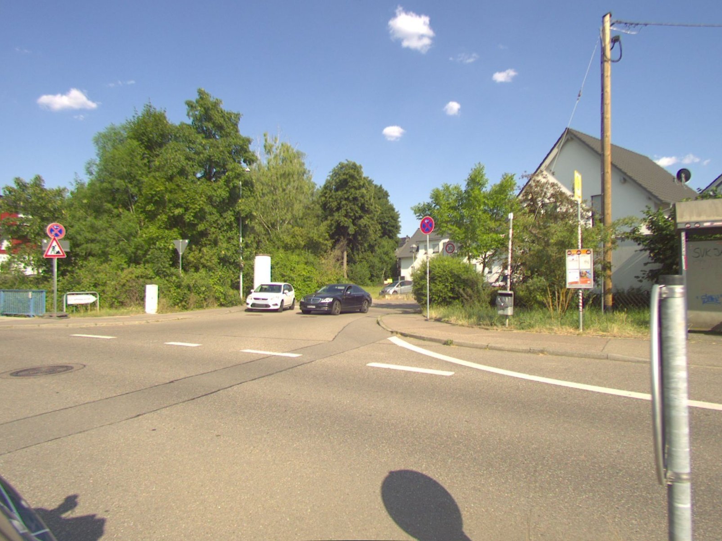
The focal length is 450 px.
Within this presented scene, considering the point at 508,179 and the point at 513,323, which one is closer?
the point at 513,323

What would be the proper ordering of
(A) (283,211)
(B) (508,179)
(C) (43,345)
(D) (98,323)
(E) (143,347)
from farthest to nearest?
(A) (283,211) > (B) (508,179) > (D) (98,323) > (C) (43,345) > (E) (143,347)

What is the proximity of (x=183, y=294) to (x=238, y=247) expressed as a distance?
7.16 metres

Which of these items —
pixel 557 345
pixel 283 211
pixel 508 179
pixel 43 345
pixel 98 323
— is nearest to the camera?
pixel 557 345

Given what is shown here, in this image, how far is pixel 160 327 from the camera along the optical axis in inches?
580

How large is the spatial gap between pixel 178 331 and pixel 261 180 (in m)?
25.8

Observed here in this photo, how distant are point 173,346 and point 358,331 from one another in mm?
5111

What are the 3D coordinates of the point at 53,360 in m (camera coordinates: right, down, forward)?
(-5.71, 1.63, 8.34)

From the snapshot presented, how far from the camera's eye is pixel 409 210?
23.2 m

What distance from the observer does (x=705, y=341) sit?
27.2 feet

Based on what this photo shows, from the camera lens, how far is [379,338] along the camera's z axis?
10.6 m

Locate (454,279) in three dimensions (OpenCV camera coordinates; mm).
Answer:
(3945, 388, 19024)

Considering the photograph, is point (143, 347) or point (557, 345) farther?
point (143, 347)

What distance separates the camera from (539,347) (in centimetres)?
819

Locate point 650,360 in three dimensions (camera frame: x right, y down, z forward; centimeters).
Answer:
(456, 139, 710)

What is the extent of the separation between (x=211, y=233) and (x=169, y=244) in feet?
12.5

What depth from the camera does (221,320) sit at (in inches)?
706

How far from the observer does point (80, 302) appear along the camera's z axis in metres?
18.0

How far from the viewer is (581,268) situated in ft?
32.1

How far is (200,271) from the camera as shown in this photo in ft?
86.9

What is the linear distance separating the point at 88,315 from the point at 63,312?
10.4ft

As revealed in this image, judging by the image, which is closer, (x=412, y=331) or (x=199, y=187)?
(x=412, y=331)

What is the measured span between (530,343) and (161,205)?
20576mm
